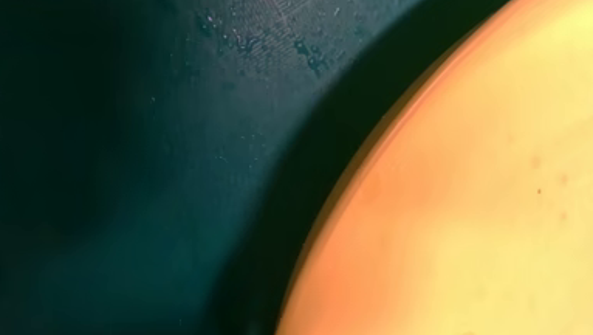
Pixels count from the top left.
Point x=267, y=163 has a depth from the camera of 4 in.
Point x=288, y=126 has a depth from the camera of 4 in.
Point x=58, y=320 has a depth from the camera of 3 in.
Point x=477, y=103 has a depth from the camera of 4 in.
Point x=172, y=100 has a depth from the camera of 3 in.
